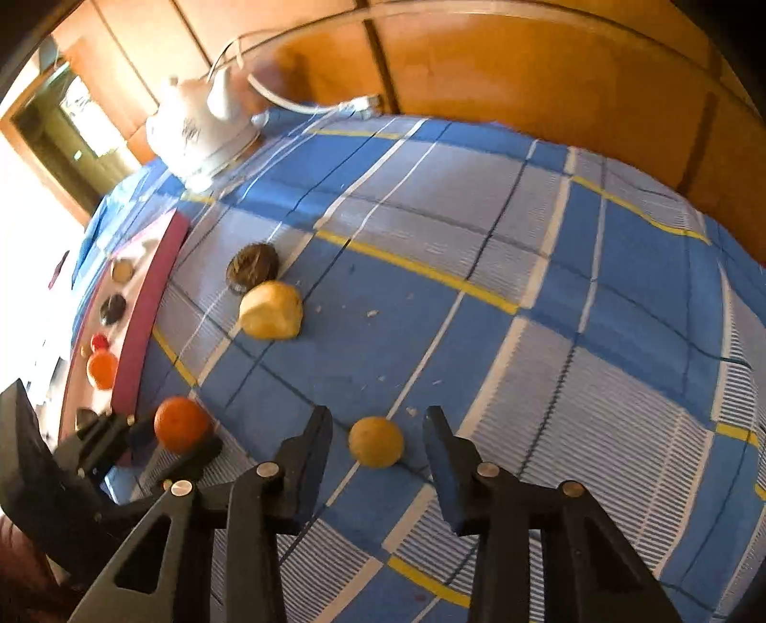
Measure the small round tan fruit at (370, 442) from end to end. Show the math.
Physical span ≈ 2.7 cm
Edge pixels: (347, 442), (404, 442)
Span in pixels = 404 - 347 = 57 px
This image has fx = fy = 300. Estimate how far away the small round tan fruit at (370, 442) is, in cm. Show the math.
Depth = focal length · physical span / span in pixels = 300 · 2.7 / 57 = 14.2 cm
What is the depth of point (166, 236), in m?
0.258
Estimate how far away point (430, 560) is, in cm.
11.3
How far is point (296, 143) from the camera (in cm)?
31.7
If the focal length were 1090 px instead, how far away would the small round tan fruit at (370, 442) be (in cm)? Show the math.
Depth = focal length · physical span / span in pixels = 1090 · 2.7 / 57 = 51.6 cm
